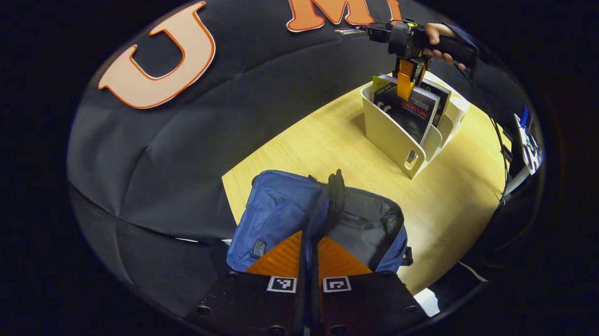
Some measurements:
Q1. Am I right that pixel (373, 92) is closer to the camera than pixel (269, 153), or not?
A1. yes

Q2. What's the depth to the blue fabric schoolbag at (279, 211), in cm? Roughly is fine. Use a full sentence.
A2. In camera coordinates, the blue fabric schoolbag at (279, 211) has a depth of 36 cm.

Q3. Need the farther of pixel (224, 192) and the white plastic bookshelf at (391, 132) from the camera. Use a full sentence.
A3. Ranking pixel (224, 192) and the white plastic bookshelf at (391, 132) by depth, the farther comes out as pixel (224, 192).

